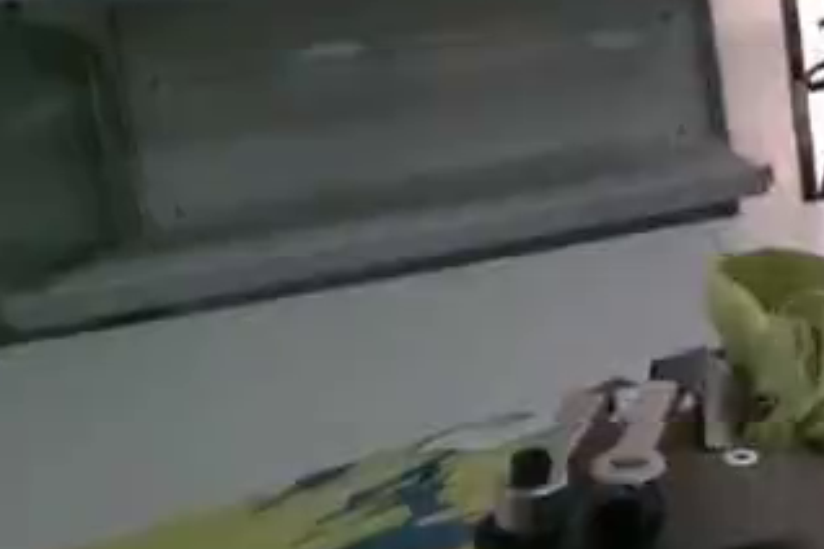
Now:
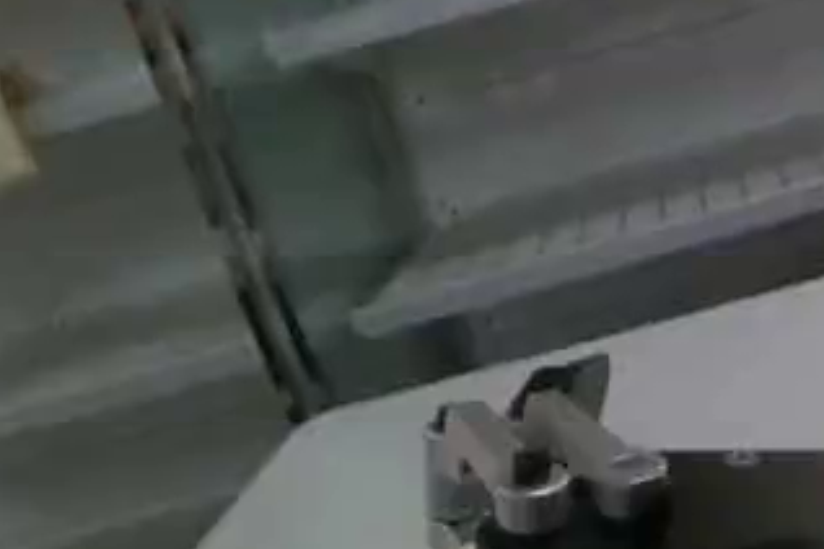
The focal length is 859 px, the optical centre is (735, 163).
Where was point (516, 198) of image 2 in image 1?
[256, 201]
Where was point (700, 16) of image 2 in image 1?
[485, 31]
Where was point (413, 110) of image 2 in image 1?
[144, 91]
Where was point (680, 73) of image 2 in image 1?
[457, 87]
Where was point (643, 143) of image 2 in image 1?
[409, 156]
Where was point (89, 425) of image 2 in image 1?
out of view
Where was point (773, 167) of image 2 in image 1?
[536, 186]
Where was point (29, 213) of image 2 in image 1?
out of view
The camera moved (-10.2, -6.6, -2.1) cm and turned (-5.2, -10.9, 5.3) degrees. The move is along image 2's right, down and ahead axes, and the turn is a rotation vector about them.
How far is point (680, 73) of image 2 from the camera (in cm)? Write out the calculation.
Same point in image 1: (457, 87)
Lens distortion: small
Corrected for the turn = (457, 87) rotated by (5.2, 10.9, -5.3) degrees = (618, 30)
Parallax in x = 618 − 680 = -62 px
Pixels from centre = 618 − 735 = -117 px
Depth = (focal length × move right − pixels from centre × move ahead) ÷ parallax = (859 × (-10.2) − (-117) × (-2.1)) ÷ (-62) = (-8761.8 − 245.7) ÷ (-62) = -9007.5 ÷ (-62) = 145.3 cm
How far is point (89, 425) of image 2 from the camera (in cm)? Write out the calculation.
Same point in image 1: out of view, so can't triangulate
Depth ≈ 142.8 cm
